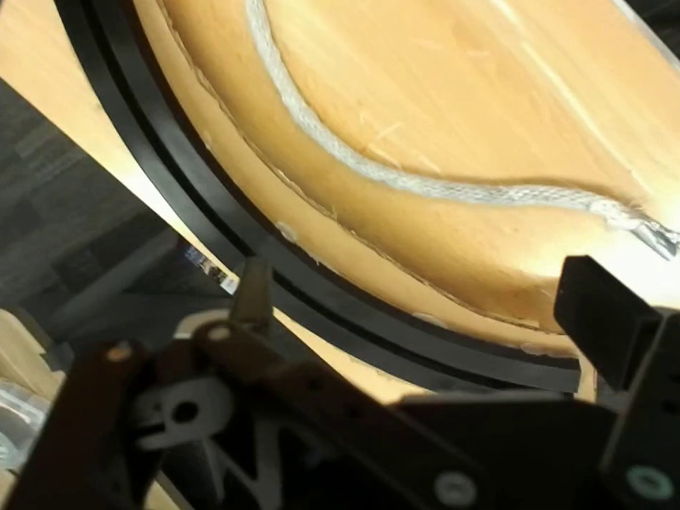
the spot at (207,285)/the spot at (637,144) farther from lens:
The spot at (207,285)
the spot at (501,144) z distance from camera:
46.9 centimeters
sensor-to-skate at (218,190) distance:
48.0 centimeters
